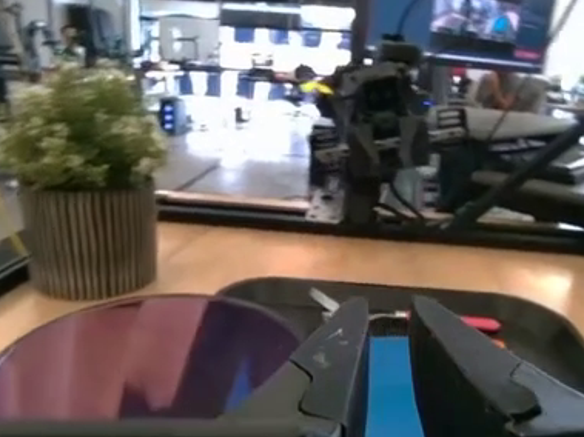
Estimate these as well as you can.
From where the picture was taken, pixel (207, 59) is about 518.8 cm away.
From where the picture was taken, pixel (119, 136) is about 50.5 cm away.
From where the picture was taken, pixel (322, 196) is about 88.5 cm away.
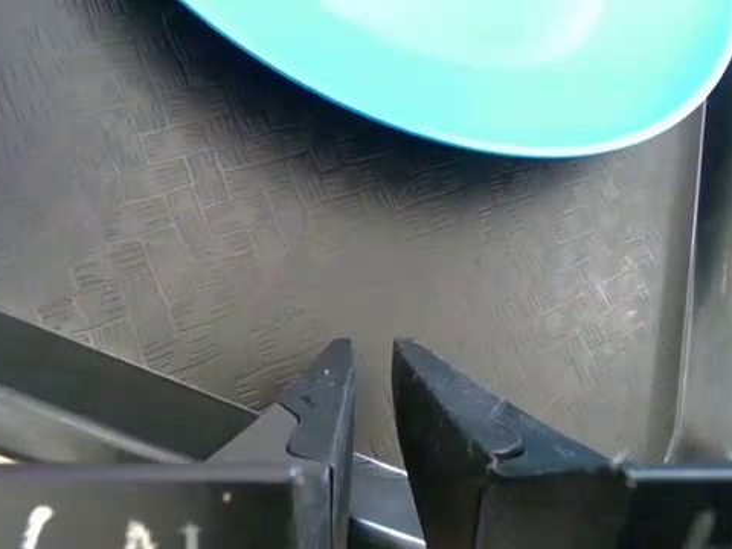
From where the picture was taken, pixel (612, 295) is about 16.5 cm away.
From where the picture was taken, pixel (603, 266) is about 16.7 cm away.
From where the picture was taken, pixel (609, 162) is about 18.1 cm away.
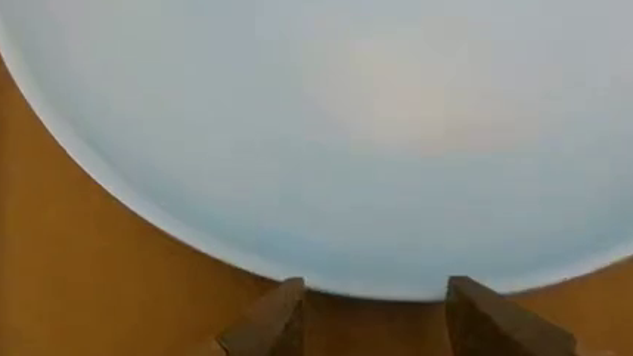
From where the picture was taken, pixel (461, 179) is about 12.6 cm away.
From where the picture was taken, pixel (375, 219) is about 12.1 cm away.
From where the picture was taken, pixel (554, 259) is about 10.8 cm away.
